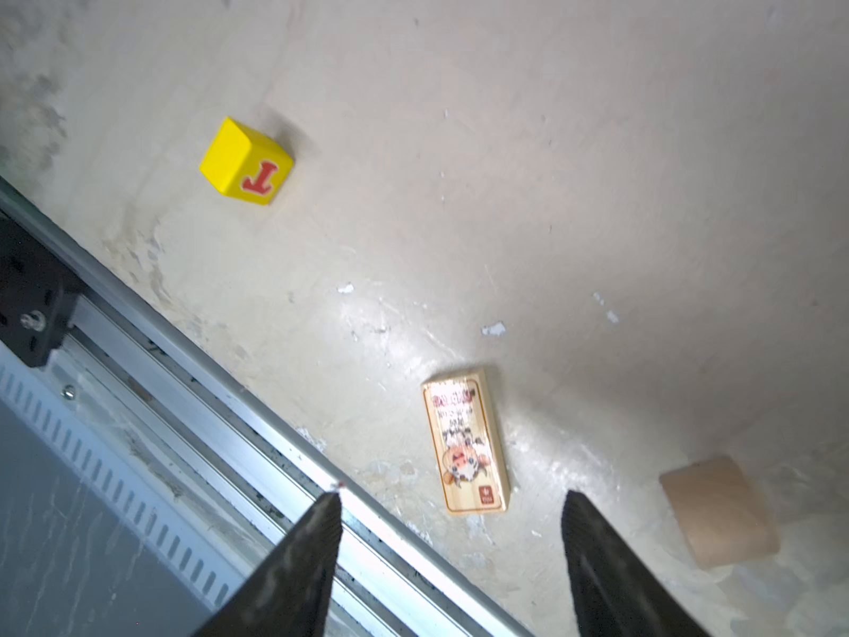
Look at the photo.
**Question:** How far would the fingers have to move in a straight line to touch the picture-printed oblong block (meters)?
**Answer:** 0.069 metres

